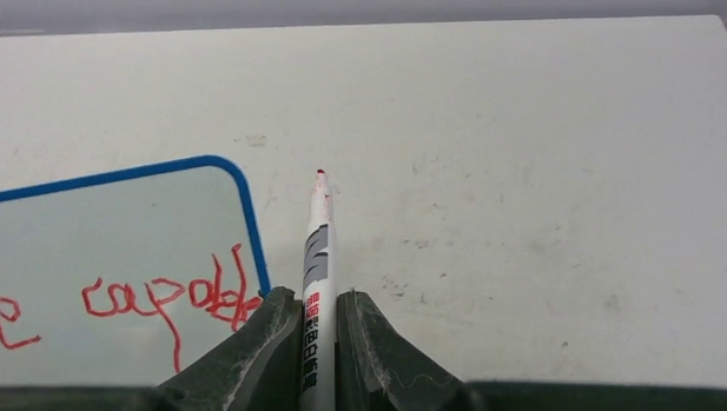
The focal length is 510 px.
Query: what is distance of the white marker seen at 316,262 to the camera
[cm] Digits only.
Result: 15.0
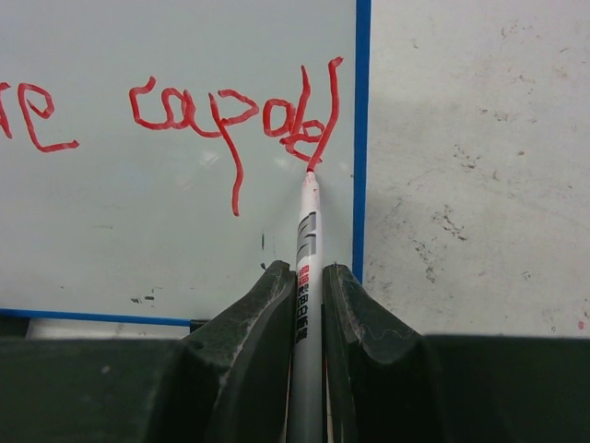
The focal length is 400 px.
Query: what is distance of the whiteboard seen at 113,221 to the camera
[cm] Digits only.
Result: 22.9
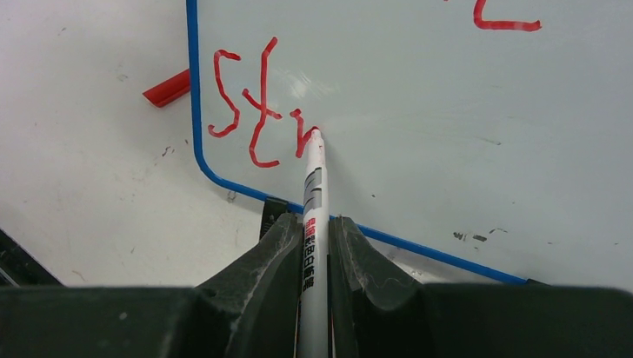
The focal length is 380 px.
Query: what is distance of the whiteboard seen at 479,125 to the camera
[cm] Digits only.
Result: 16.3
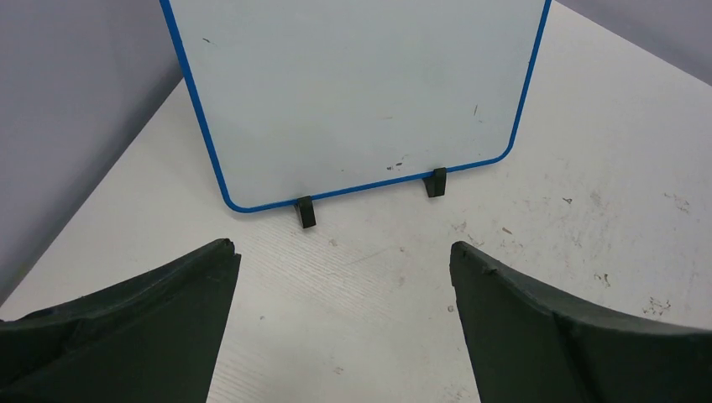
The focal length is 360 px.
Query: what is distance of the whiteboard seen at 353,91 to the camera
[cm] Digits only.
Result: 30.3
